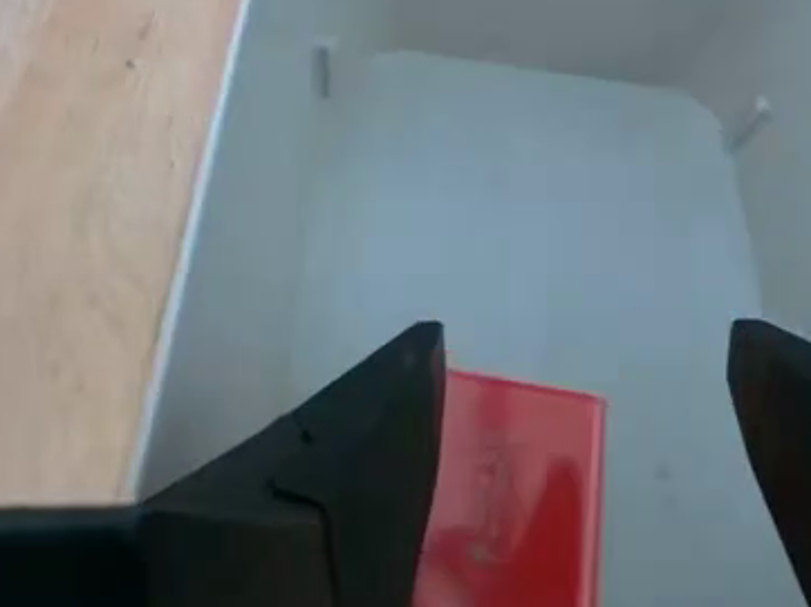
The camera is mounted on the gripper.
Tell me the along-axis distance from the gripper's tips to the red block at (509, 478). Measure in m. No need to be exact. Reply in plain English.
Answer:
Looking down the gripper's axis, the fingertips are behind the red block at (509, 478) by 0.02 m.
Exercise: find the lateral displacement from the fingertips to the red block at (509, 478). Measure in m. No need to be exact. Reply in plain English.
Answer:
For the fingers to line up with the red block at (509, 478), the hand should shift 0.01 m to the left.
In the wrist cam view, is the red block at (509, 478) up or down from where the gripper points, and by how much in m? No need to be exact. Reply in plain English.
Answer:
In the tool frame, the up-or-down offset from the tool line to the red block at (509, 478) is 0.04 m down.
